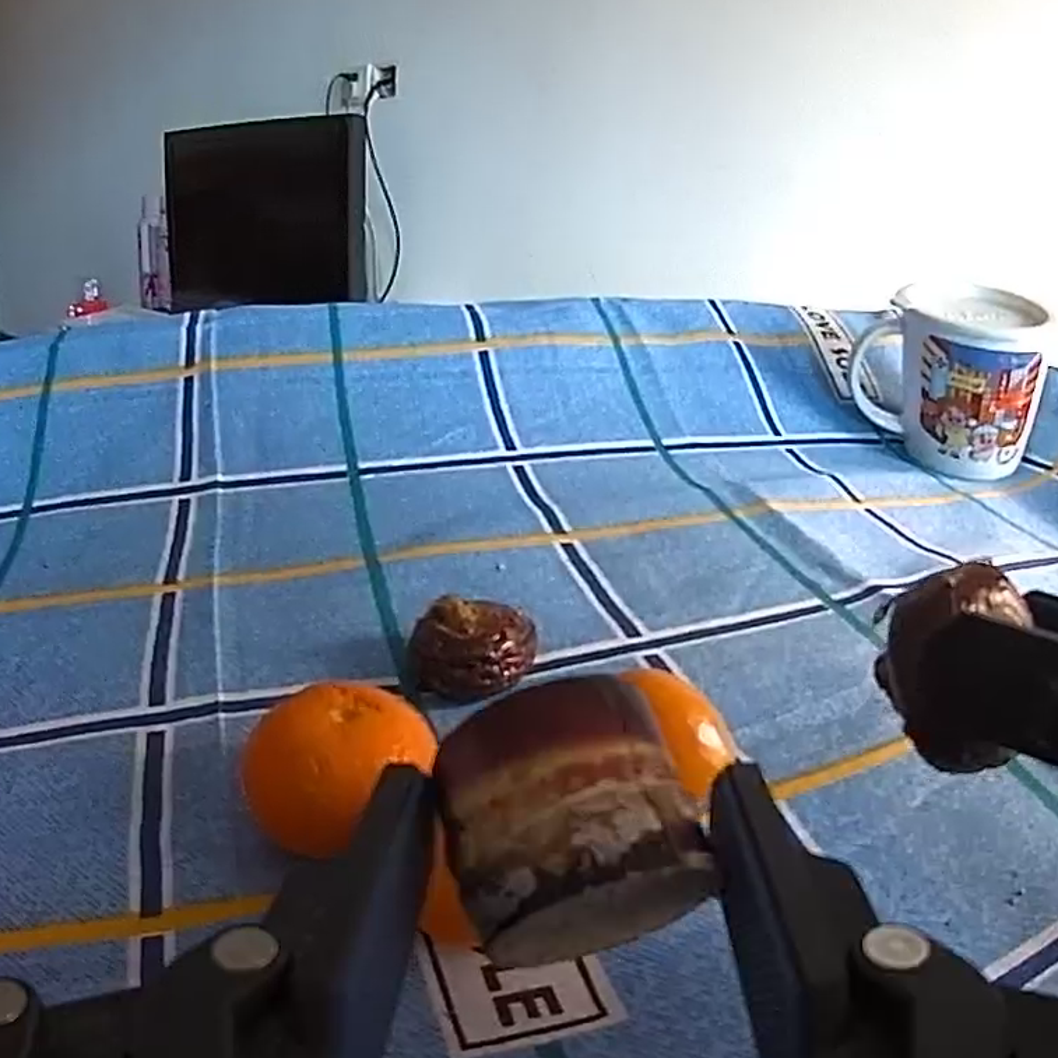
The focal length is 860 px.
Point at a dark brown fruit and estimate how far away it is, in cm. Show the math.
Pixel: (466, 646)
Edges: (410, 641), (534, 660)
Apparent size = sqrt((534 - 410)**2 + (660 - 641)**2) = 125 px
Real size ~ 3.7 cm
Depth = focal length * real size / apparent size = 860 * 3.7 / 125 = 25.5 cm
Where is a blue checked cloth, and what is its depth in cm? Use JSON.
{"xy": [140, 531], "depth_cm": 32.6}
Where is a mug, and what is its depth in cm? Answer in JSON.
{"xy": [970, 393], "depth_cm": 42.1}
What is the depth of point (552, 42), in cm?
129.9
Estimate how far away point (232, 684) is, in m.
0.24
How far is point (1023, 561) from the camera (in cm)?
35.5
